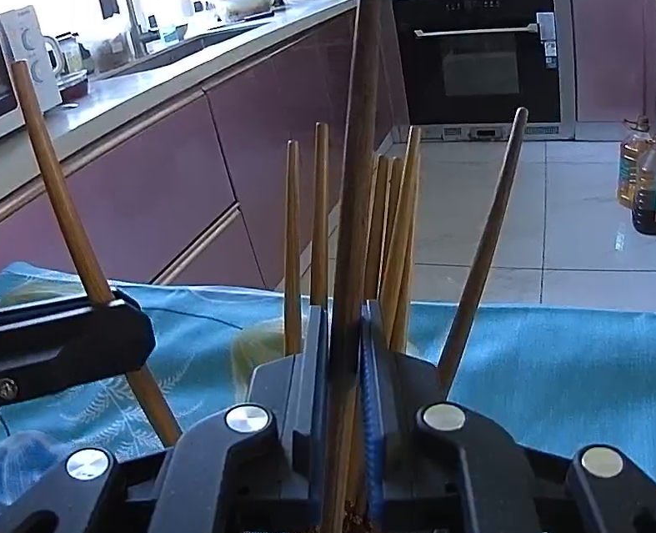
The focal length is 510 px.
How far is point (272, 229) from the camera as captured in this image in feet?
4.890

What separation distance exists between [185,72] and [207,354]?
87.7 cm

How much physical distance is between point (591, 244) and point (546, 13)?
106.7cm

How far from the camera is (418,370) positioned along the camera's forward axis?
99 millimetres

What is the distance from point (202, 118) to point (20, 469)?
0.969 metres

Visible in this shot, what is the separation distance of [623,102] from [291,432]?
96.90 inches

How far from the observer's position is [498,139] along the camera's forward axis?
2327mm

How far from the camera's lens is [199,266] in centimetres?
117.7

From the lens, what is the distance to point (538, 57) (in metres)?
2.020

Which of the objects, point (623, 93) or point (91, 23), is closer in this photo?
point (91, 23)

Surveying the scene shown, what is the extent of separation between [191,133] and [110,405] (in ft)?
2.846

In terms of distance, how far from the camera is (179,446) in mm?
75

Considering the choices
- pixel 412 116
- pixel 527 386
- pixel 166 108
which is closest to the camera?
pixel 527 386

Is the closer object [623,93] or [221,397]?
[221,397]

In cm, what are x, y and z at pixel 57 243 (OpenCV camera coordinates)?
(-46.3, -2.6, 79.0)

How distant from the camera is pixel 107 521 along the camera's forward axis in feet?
0.205

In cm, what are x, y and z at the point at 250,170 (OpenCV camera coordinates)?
(-21.0, -25.6, 135.8)

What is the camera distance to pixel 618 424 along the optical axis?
0.256m

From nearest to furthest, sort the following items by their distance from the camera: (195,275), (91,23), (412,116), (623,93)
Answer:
1. (195,275)
2. (91,23)
3. (623,93)
4. (412,116)

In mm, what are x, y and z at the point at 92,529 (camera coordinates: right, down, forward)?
(-31, 37, 58)

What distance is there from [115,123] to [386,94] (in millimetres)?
1727

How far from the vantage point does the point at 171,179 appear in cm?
106.0

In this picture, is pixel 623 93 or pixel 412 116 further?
pixel 412 116
